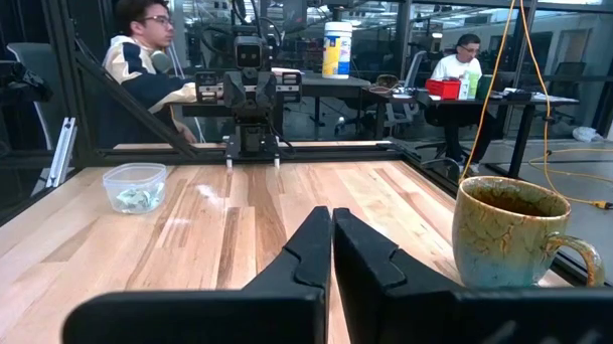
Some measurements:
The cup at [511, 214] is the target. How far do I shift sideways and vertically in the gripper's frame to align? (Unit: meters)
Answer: right by 0.180 m, down by 0.091 m
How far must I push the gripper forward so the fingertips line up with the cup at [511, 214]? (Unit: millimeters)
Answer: ~167 mm
